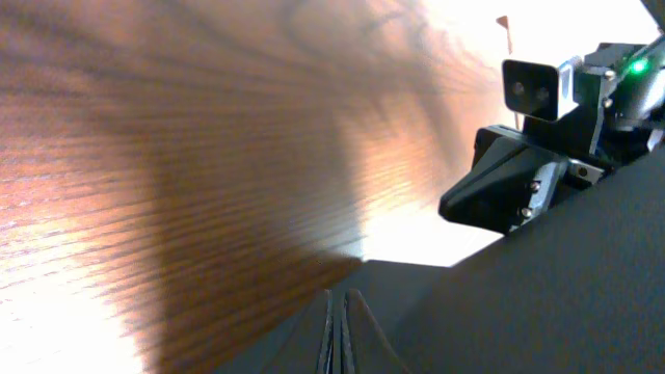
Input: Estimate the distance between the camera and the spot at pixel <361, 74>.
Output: approx. 353 mm
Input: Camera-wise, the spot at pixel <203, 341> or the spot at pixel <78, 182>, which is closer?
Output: the spot at pixel <78, 182>
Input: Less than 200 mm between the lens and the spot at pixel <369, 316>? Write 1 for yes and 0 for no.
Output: 1
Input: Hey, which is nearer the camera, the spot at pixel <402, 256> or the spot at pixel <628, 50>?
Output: the spot at pixel <628, 50>
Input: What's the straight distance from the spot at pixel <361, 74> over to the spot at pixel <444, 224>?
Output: approx. 266 mm
